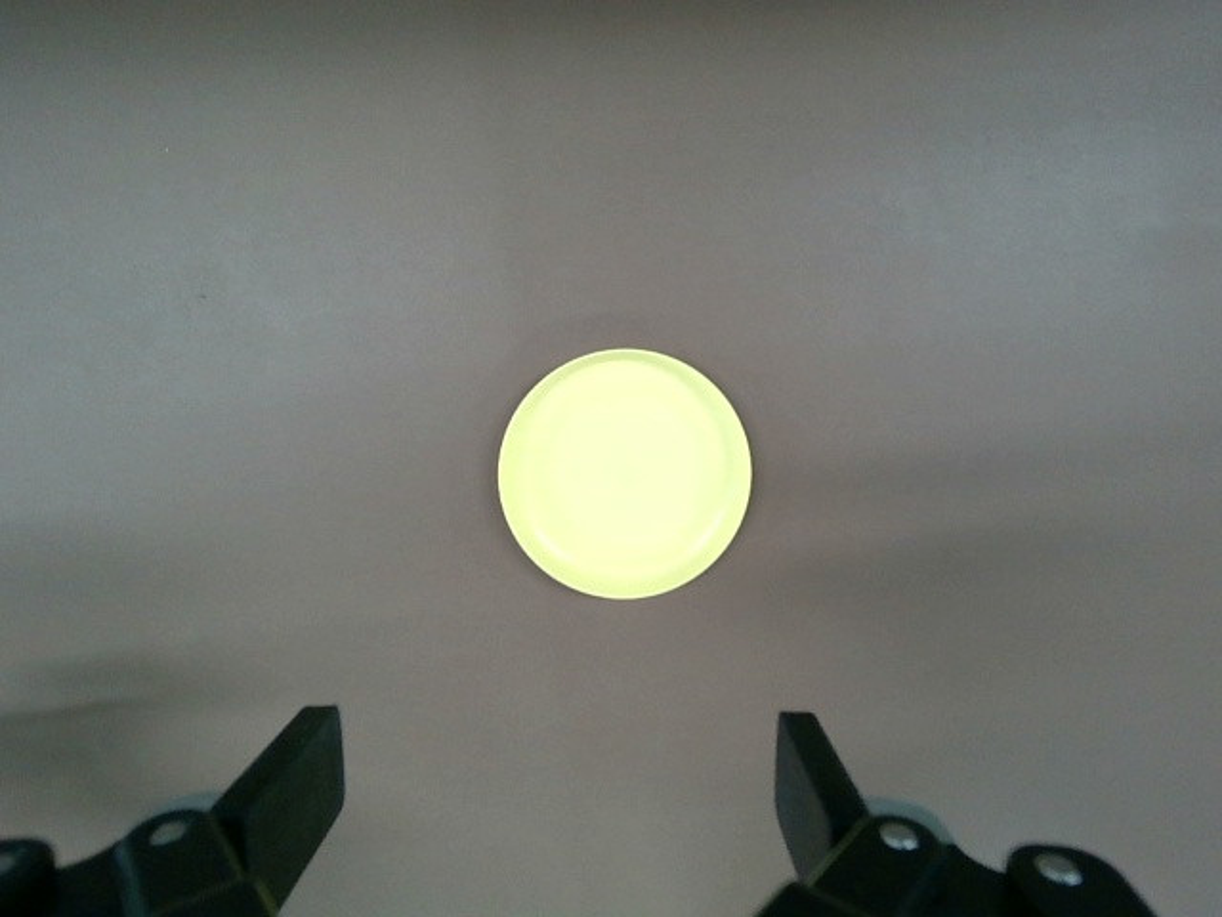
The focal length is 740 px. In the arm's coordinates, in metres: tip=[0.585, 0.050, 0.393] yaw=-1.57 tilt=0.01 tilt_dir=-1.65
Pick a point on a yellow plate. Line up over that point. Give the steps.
Yellow plate: at (625, 470)
Spot straight below the gripper: (589, 481)
Offset right in the picture ≈ 0.027 m
Offset up in the picture ≈ 0.007 m
Picture right, in the arm's axes = (cos(yaw), sin(yaw)) = (cos(-1.57), sin(-1.57)) = (0.001, -1.000)
Picture up, in the arm's axes = (-sin(yaw), cos(yaw)) = (1.000, 0.001)
Move = offset right × picture right + offset up × picture up = 0.027 × (0.001, -1.000) + 0.007 × (1.000, 0.001) = (0.007, -0.027) m
New position = tip + move = (0.585, 0.050) + (0.007, -0.027) = (0.592, 0.023) m
Distance to move = √(0.007² + (-0.027)²) = 0.028 m
Lined up already (within 0.02 m)? 0.028 ≥ 0.02, so no
